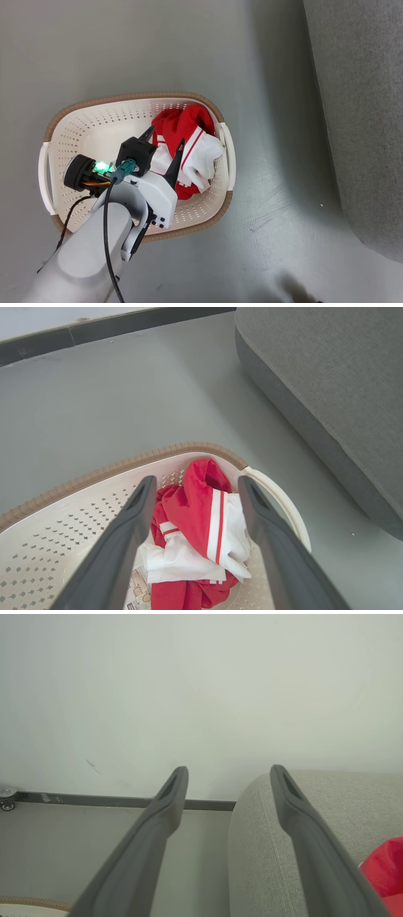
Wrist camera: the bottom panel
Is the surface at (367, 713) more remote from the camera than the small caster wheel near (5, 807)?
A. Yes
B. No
B
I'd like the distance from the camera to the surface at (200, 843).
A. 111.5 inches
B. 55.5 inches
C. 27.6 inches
C
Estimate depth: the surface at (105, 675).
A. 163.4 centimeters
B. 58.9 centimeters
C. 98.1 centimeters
B
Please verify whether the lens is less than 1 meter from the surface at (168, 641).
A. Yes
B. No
A
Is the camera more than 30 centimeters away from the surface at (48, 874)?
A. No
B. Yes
B
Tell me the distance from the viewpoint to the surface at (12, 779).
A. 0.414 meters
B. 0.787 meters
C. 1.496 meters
B
